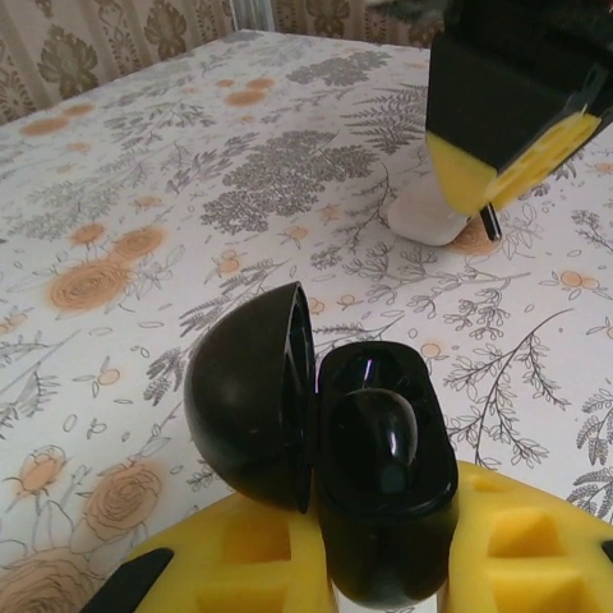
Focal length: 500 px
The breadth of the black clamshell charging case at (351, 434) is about 1.8in.
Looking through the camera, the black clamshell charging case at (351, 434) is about 2.7in away.
